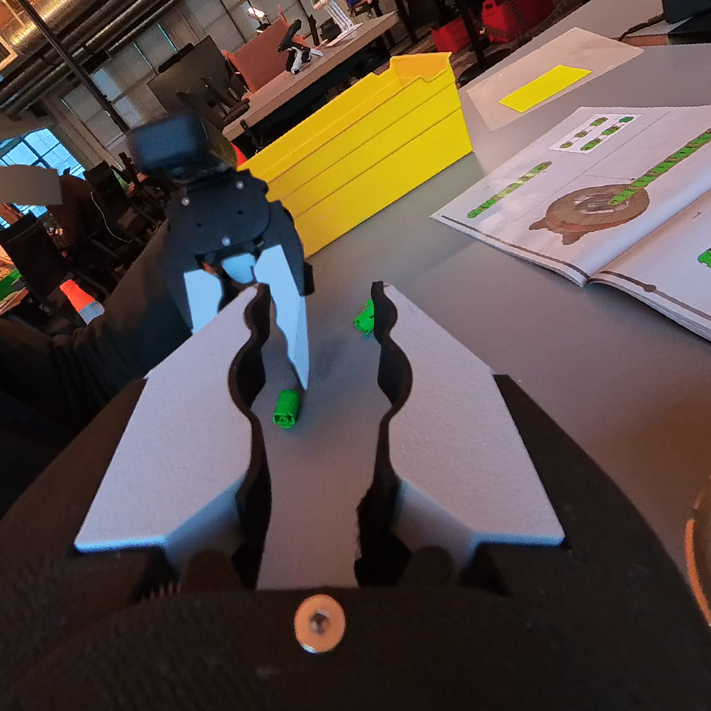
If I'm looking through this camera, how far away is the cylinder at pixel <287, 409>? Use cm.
Approx. 30.3 cm

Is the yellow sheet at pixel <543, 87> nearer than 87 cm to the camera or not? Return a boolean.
True

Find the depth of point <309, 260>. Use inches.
Approx. 19.5 in

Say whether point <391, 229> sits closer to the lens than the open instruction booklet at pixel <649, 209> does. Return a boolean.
False

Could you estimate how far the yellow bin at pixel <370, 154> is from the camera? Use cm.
Approx. 44.2 cm

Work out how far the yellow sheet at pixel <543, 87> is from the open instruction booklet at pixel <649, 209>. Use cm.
Approx. 32.2 cm

